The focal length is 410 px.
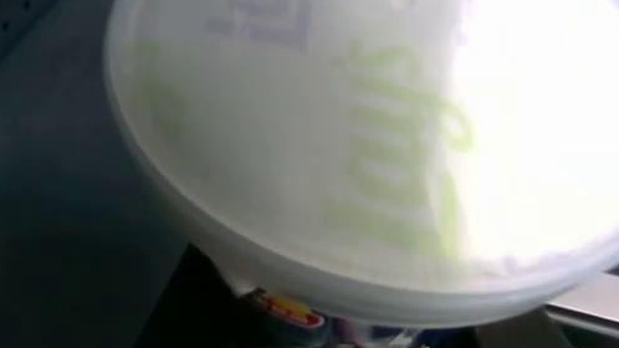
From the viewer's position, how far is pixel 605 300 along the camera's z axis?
15.99 inches

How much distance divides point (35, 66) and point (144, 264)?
7.00 inches

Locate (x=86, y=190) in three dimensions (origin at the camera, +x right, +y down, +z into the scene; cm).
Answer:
(-13.9, 1.1, 25.1)

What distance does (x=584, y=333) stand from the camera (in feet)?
1.296

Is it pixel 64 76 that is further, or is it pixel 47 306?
pixel 64 76

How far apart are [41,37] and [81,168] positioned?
0.421 feet

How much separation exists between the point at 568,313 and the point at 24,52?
0.522 m

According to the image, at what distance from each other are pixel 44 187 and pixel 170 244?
0.286 ft

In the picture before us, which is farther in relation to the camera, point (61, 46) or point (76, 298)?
point (61, 46)

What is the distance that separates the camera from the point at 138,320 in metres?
0.220

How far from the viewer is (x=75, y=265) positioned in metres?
0.227

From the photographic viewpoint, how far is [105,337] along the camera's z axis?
0.212 meters

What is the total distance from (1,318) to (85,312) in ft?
0.133

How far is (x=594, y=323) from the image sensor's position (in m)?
0.396

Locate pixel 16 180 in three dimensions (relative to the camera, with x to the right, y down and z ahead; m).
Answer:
(-0.180, 0.004, 0.245)

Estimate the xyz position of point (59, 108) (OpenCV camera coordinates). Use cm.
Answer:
(-17.3, -4.5, 27.9)

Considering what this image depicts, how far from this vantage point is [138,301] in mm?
224

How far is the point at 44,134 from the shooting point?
266 mm

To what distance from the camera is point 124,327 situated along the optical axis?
0.216 metres

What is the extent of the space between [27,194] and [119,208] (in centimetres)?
5.4
